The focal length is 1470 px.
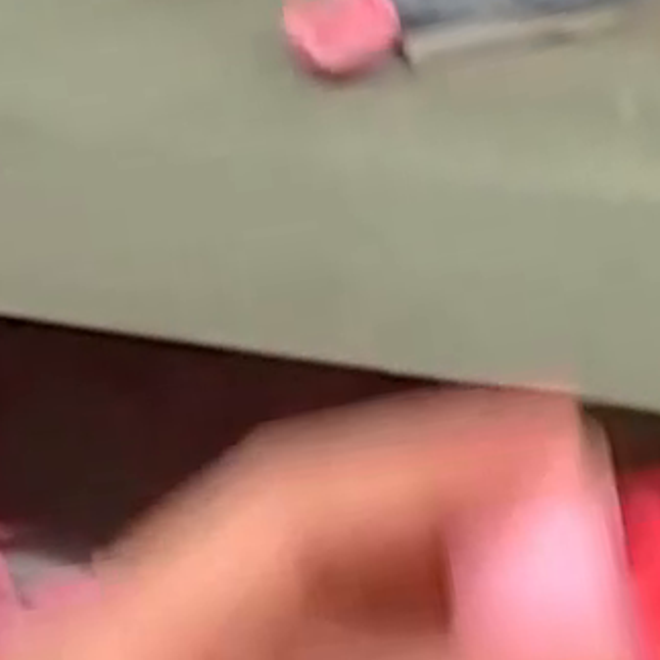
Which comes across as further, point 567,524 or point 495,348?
point 495,348

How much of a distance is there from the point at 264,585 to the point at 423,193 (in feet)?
0.58

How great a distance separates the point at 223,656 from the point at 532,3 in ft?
0.86

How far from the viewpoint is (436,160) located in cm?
35.2

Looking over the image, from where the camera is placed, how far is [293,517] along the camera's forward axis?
195 mm

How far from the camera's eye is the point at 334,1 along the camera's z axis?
0.38m

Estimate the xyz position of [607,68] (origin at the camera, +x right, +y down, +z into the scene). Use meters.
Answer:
(0.071, -0.067, 0.380)

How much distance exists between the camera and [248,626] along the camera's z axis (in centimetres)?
19.2

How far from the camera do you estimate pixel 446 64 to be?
383 mm

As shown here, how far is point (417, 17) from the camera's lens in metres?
0.40

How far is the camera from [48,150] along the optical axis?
373 millimetres

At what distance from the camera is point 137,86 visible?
38.0 centimetres

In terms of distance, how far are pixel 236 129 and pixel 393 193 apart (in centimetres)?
4.5

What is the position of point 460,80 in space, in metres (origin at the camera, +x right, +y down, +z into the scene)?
(0.033, -0.063, 0.374)

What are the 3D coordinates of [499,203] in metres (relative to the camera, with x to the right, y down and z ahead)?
(0.040, -0.030, 0.347)

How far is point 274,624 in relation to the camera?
193 millimetres

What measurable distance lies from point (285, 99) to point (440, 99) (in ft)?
0.13

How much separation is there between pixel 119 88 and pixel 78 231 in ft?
0.13
